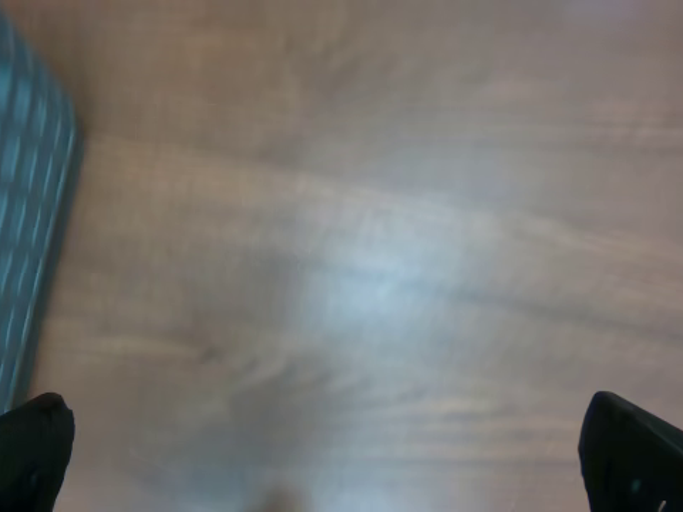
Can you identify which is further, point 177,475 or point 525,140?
point 525,140

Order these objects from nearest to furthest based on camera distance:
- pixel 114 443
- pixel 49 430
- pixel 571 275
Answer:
pixel 49 430
pixel 114 443
pixel 571 275

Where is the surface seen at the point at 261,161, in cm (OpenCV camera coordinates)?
(-7.1, -8.2, 40.0)

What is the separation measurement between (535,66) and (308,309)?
302 mm

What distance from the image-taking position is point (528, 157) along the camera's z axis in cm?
41.9

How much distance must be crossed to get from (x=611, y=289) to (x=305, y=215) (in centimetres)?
27.2

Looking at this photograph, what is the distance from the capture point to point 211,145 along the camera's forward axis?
0.398m

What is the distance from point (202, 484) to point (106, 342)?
142 mm

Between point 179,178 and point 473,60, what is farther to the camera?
point 473,60

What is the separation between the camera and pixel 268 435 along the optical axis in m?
0.377

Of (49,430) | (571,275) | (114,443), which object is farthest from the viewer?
(571,275)

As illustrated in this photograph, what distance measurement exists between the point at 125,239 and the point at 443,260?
0.272 metres

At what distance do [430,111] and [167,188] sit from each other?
0.791 ft

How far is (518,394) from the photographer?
395 millimetres

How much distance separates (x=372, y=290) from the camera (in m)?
0.395

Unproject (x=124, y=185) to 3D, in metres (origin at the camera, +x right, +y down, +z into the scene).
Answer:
(-0.188, -0.061, 0.388)

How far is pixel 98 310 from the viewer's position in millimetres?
376

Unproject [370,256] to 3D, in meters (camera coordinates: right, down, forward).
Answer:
(0.024, 0.001, 0.398)

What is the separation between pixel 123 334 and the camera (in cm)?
37.5

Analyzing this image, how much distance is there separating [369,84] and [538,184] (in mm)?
174

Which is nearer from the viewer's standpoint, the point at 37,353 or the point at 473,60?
the point at 37,353

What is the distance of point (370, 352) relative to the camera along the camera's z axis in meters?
0.390

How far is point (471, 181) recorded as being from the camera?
413mm
